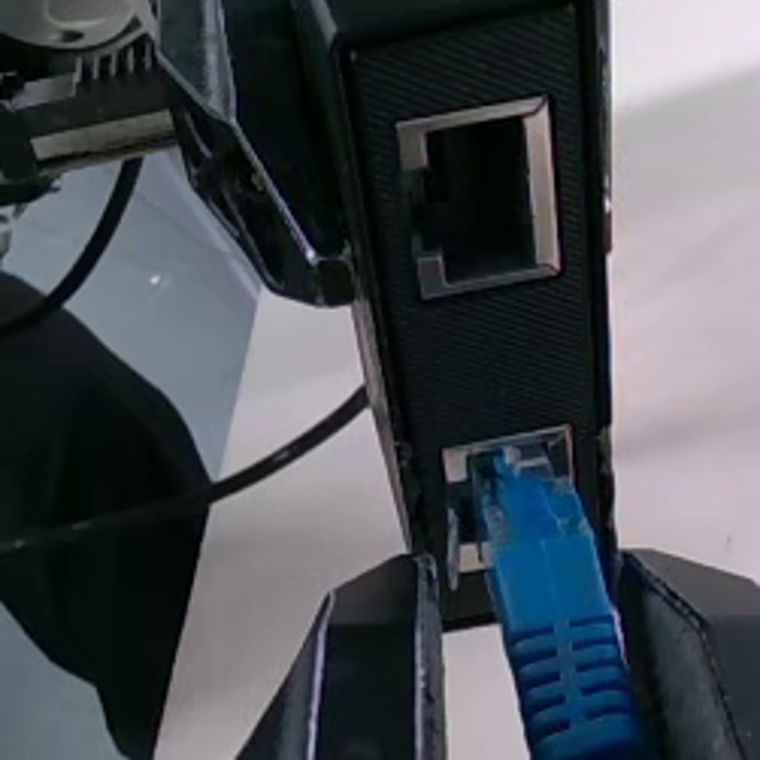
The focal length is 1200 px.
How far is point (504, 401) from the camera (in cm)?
10.8
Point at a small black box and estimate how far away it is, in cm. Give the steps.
Location: (467, 207)
Edges: (358, 264), (602, 219)
Size in the image = sqrt((602 - 358)**2 + (264 - 219)**2) = 248 px
Actual size ~ 2.1 cm
Distance = focal length * actual size / size in the image = 1200 * 2.1 / 248 = 10.2 cm
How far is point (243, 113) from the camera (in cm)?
10.6
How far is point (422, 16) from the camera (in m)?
0.092
